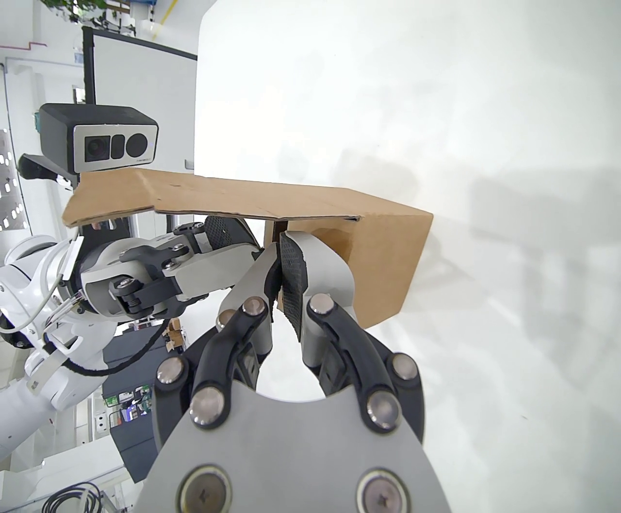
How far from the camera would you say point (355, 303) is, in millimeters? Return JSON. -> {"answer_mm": 126}
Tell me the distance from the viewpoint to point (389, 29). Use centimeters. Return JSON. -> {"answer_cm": 15.4}
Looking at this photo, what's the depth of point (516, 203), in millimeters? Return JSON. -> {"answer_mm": 113}
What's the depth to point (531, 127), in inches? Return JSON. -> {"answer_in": 4.1}
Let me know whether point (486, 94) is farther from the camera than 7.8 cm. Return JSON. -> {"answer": true}
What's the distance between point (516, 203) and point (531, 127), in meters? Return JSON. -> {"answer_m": 0.038}
